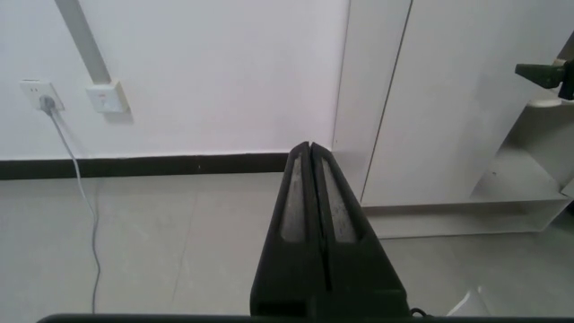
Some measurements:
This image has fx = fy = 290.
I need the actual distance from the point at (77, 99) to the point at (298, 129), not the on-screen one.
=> 44.6 centimeters
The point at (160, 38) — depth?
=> 50.3 centimeters
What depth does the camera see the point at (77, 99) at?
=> 56.3 centimeters
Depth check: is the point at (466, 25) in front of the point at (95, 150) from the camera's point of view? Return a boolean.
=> true
